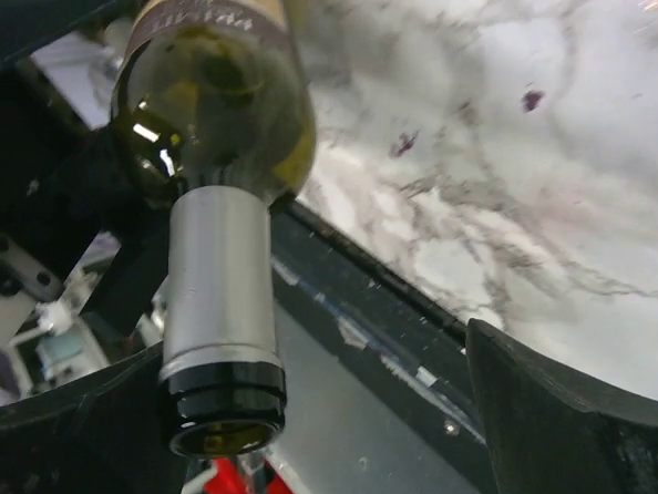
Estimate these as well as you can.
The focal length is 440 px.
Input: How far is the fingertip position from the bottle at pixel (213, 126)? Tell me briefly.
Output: From the fingertips, the distance to the bottle at pixel (213, 126) comes to 7.5 cm.
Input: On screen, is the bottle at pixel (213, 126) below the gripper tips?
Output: No.
